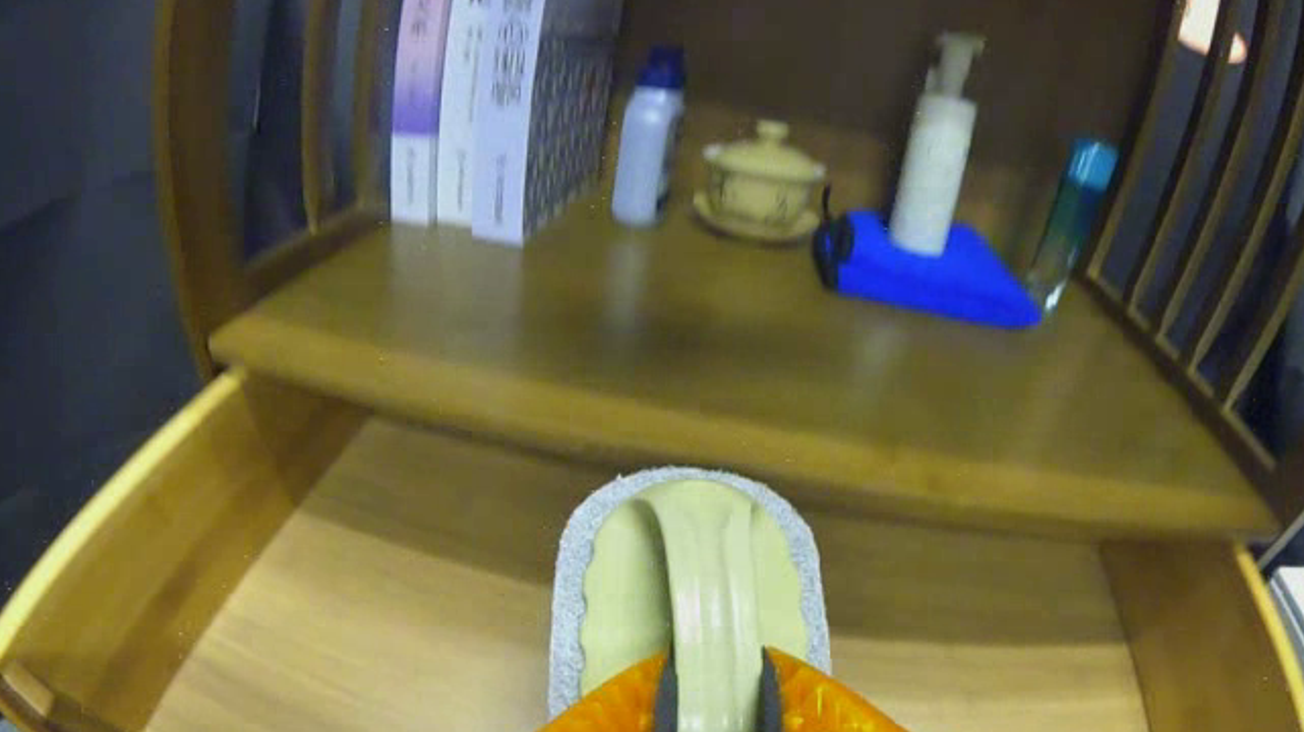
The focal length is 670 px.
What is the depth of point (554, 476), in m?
0.37
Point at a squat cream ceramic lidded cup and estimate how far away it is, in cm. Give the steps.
Location: (763, 179)
Endpoints: (703, 172), (824, 190)
Span in the image = sqrt((824 - 703)^2 + (190 - 172)^2) = 122 px
True span: about 8.0 cm
Distance = focal length * true span / span in the image = 670 * 8.0 / 122 = 43.9 cm
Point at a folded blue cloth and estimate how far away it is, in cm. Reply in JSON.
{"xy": [949, 279], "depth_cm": 39.2}
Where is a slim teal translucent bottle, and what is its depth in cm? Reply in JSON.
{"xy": [1071, 212], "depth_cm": 41.5}
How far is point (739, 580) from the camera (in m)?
0.14
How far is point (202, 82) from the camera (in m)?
0.18
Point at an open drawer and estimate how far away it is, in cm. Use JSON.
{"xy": [293, 592], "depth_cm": 26.2}
